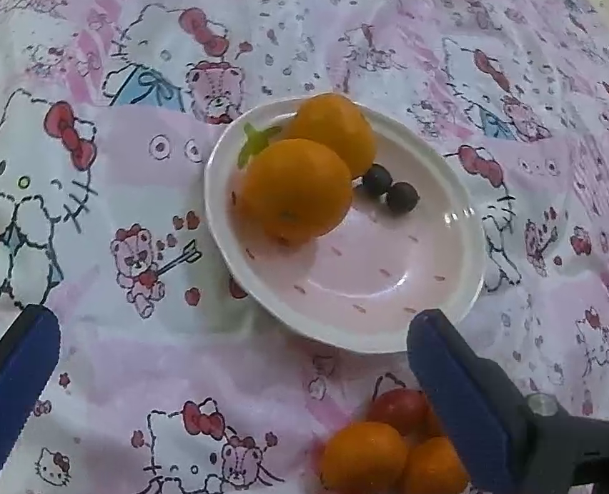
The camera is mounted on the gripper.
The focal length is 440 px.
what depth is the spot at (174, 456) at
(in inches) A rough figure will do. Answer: 8 in, roughly.
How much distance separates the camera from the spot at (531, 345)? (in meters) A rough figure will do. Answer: 0.30 m or so.
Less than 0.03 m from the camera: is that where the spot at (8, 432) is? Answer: Nope.
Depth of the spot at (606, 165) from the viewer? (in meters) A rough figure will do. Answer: I'd say 0.42 m.
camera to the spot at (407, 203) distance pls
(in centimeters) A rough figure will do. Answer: Looks like 32 cm.
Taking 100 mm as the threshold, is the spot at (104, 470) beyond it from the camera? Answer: Yep.
